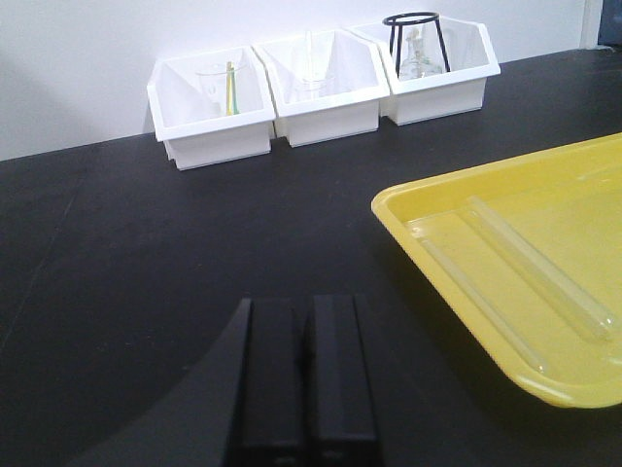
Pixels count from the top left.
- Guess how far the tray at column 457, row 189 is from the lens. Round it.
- 18 in
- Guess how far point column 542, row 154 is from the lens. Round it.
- 19 in
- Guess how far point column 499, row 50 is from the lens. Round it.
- 35 in
